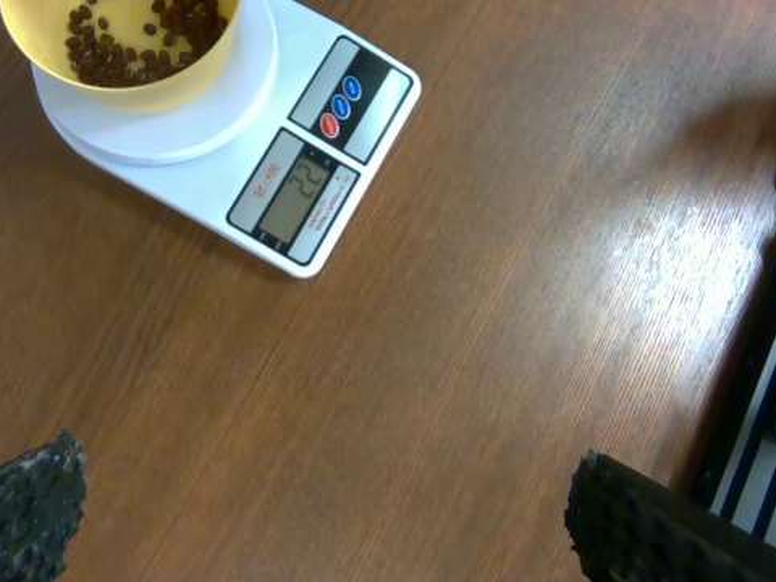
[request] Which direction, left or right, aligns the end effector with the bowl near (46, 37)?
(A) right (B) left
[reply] (B)
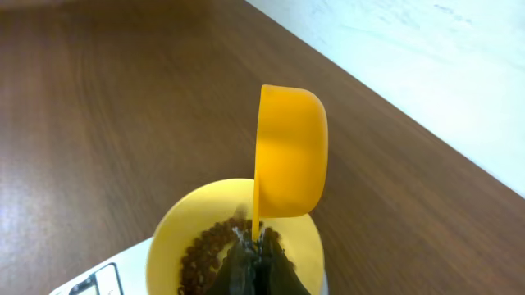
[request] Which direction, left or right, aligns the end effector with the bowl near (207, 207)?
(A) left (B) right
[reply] (A)
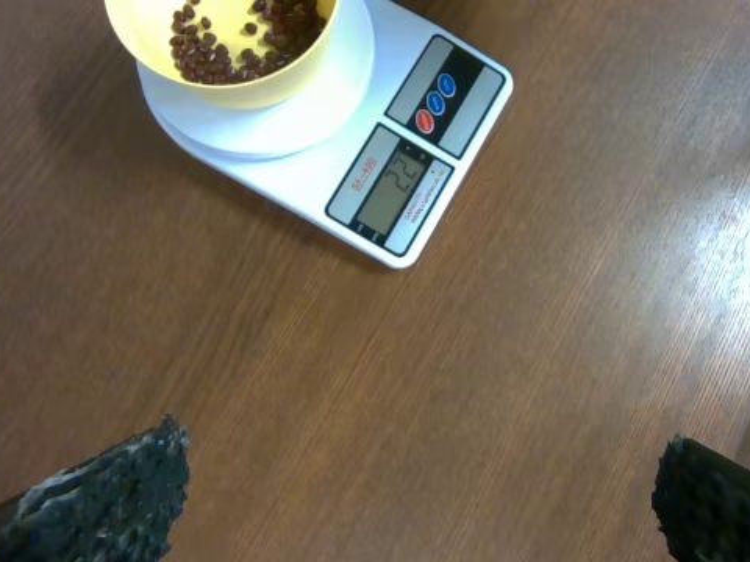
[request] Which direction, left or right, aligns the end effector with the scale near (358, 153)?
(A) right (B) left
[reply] (B)
